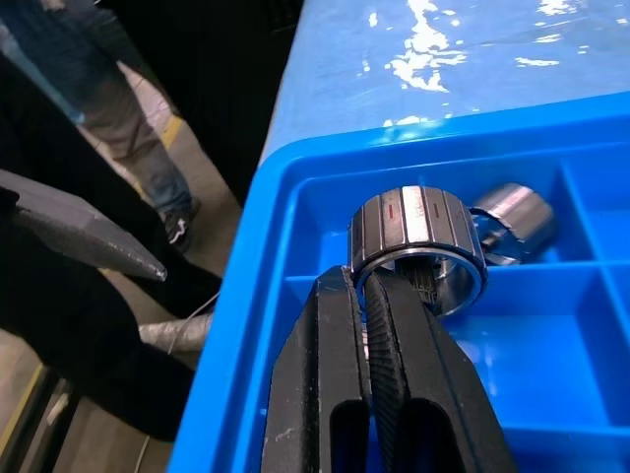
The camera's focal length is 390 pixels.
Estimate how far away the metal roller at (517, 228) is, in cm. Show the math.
Physical size ~ 2.8 cm
Edges: (504, 186), (527, 258)
Apparent size = sqrt((527 - 504)**2 + (258 - 186)**2) = 76 px
Distance = focal length * physical size / apparent size = 390 * 2.8 / 76 = 14.4 cm
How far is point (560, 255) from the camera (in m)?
0.147
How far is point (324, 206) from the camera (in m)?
0.176
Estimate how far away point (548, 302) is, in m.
0.138
